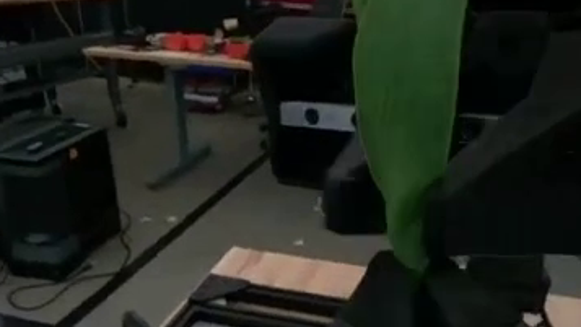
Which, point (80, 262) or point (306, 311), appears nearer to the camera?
point (306, 311)

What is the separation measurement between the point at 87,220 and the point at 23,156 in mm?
413

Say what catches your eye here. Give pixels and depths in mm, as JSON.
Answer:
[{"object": "leaf", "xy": [409, 38], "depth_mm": 98}]

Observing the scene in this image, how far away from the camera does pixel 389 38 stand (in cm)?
9.9

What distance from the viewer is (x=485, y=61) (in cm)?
16.1

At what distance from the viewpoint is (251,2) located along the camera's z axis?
429.6cm

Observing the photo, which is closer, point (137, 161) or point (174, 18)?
point (137, 161)

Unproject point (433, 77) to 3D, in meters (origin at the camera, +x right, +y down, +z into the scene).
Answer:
(0.027, -0.016, 0.098)

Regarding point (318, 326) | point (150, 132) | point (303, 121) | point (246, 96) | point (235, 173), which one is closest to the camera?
point (303, 121)

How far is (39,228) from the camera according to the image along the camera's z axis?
7.949 feet

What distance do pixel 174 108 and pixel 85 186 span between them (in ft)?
3.735

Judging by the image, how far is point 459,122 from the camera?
160 millimetres

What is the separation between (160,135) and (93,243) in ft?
5.607

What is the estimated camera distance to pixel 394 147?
0.102 m

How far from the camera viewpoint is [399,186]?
0.102 m

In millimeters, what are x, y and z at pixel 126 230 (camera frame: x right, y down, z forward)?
(-827, 346, 2844)

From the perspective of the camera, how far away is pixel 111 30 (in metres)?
4.280

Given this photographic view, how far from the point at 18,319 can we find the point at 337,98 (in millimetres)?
2329
